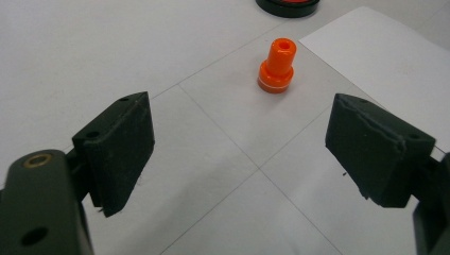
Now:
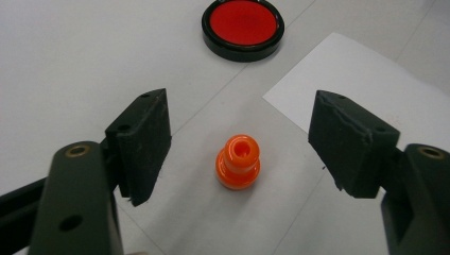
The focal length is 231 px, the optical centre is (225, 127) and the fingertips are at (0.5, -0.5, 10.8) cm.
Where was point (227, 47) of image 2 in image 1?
[274, 2]
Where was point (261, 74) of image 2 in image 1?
[299, 26]
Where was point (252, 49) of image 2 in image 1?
[293, 6]
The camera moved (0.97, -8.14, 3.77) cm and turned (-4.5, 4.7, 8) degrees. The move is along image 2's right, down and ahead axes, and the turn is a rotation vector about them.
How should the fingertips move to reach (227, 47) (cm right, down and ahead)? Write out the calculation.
Same point in image 1: (274, 2)
Lens distortion: small
Without the rotation = (274, 2) rotated by (4.5, -4.7, -8) degrees = (237, -26)
Disparity in y = -26 - 47 = -73 px
Pixels from centre = -26 - 127 = -153 px
Depth = (focal length * move down - pixels from centre * move ahead) / disparity = (231 * (-8.14) - (-153) * 3.77) / (-73) = (-1880.34 - (-576.81)) / (-73) = -1303.53 / (-73) = 17.9 cm
Right of the camera = (x - centre x) * depth / focal length = (227 - 225) * 17.9 / 231 = 0.2 cm
Down from the camera = (y - centre y) * depth / focal length = (47 - 127) * 17.9 / 231 = -6.2 cm
From the fingertips = (right, down, depth) - fingertips = (0.2, -6.2, 17.9) - (0.5, -0.5, 10.8) = (-0.3, -5.7, 7.1) cm
Between the fingers? no
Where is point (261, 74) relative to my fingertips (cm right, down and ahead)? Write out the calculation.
Same point in image 1: (299, 26)
Lens distortion: small
Without the rotation = (299, 26) rotated by (4.5, -4.7, -8) degrees = (265, -2)
Disparity in y = -2 - 74 = -76 px
Pixels from centre = -2 - 127 = -129 px
Depth = (focal length * move down - pixels from centre * move ahead) / disparity = (231 * (-8.14) - (-129) * 3.77) / (-76) = (-1880.34 - (-486.33)) / (-76) = -1394.01 / (-76) = 18.3 cm
Right of the camera = (x - centre x) * depth / focal length = (261 - 225) * 18.3 / 231 = 2.9 cm
Down from the camera = (y - centre y) * depth / focal length = (74 - 127) * 18.3 / 231 = -4.2 cm
From the fingertips = (right, down, depth) - fingertips = (2.9, -4.2, 18.3) - (0.5, -0.5, 10.8) = (2.4, -3.7, 7.5) cm
Between the fingers? no
